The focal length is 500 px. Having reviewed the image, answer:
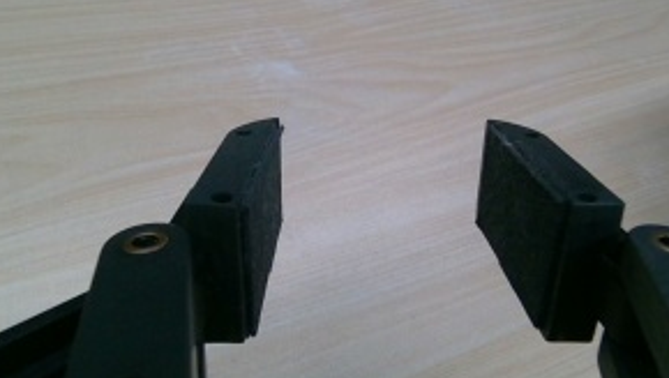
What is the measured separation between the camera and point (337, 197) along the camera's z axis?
22.7 cm

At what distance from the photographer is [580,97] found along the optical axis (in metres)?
0.287

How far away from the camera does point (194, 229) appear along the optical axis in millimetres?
79

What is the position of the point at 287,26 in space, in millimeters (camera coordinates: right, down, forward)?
(-28, -97, 293)

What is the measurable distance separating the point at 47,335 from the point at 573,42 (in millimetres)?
339

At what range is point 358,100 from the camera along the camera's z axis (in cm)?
26.5

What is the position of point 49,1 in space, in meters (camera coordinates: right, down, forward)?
(-0.161, -0.107, 0.282)

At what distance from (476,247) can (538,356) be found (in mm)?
49

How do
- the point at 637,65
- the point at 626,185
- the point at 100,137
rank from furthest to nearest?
the point at 637,65
the point at 626,185
the point at 100,137

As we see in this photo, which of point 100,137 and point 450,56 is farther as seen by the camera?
point 450,56

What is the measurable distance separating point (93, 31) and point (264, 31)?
0.302ft

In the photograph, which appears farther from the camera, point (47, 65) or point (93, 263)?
point (47, 65)

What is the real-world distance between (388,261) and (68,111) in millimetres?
165

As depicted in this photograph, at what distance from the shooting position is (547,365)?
0.634 feet

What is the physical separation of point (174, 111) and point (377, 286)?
12.9 cm

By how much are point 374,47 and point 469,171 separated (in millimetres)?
99

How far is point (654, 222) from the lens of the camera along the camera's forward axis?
24.0cm

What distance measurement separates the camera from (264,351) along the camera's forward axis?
0.184m

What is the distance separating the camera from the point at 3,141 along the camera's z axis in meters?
0.223

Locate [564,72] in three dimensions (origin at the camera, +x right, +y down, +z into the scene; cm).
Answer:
(14.2, -7.2, 30.0)

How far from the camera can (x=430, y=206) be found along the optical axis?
230 millimetres

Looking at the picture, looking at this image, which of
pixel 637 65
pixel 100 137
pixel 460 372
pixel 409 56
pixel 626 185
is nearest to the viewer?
pixel 460 372

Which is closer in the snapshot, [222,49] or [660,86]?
[222,49]
